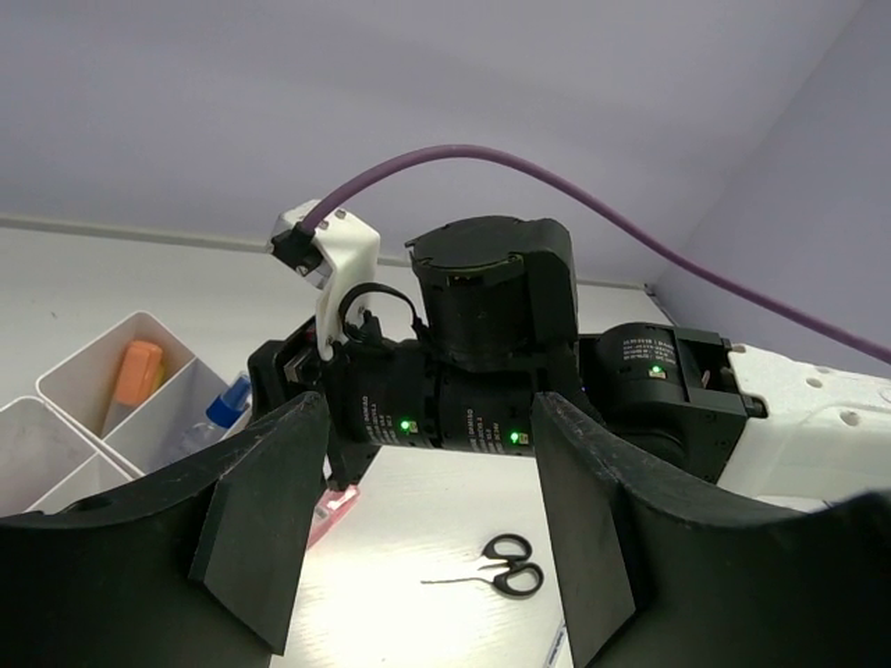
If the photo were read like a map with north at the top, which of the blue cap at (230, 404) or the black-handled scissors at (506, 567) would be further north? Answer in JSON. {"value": "the blue cap"}
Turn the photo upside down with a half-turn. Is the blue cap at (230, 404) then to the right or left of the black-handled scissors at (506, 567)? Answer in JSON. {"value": "right"}
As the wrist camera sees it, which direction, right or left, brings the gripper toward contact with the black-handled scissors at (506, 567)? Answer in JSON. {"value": "right"}
